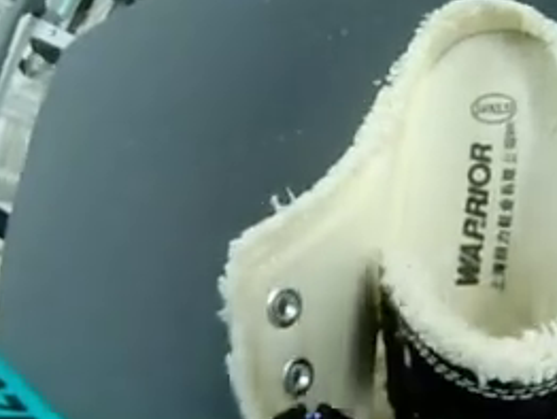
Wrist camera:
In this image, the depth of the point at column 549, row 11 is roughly 166mm.
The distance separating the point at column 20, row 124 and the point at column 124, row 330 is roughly 2885mm.
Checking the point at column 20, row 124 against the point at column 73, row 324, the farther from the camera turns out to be the point at column 20, row 124.
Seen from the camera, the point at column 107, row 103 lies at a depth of 391mm.
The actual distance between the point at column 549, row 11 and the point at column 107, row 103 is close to 360mm.
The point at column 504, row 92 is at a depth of 138mm.
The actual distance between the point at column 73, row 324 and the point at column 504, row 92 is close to 344mm.
